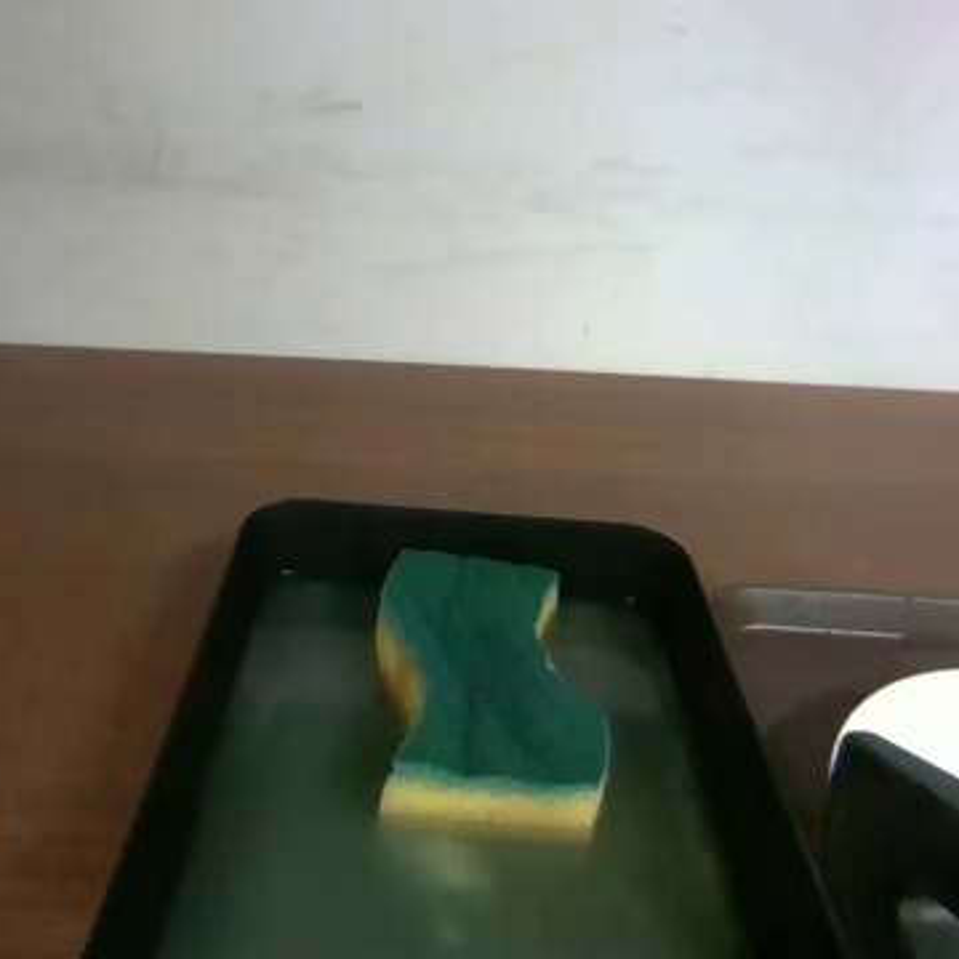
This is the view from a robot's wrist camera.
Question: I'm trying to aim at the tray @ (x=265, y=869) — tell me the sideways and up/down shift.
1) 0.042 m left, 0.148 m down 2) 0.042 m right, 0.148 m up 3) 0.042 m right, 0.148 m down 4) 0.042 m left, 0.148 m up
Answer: 1) 0.042 m left, 0.148 m down

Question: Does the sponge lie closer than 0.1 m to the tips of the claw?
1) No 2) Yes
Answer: 1) No

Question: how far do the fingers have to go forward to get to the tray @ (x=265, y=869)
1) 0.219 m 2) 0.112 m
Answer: 2) 0.112 m

